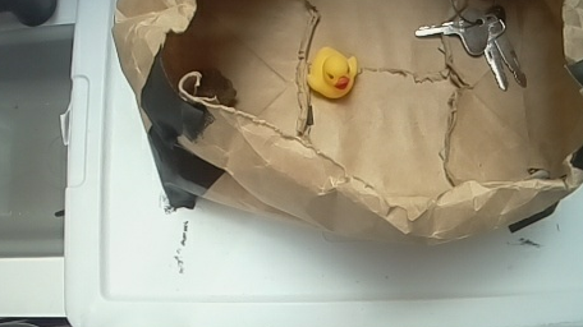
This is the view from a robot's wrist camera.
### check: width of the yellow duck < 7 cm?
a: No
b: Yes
b: Yes

